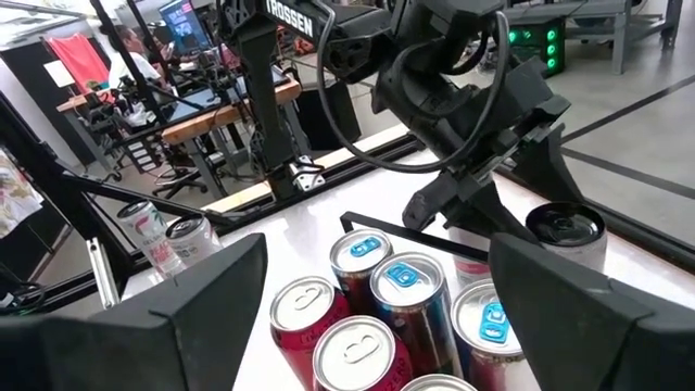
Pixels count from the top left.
pixel (x=582, y=143) camera range	7.0 feet
pixel (x=131, y=181) depth from viewpoint	11.2 feet
pixel (x=629, y=116) depth value	7.3 feet
measured depth of pixel (x=417, y=73)	1.0 feet
estimated 3D distance, pixel (x=564, y=79) to pixel (x=45, y=214)	15.9 feet
pixel (x=564, y=79) z-depth	9.9 feet
depth of pixel (x=45, y=214)	10.8 feet
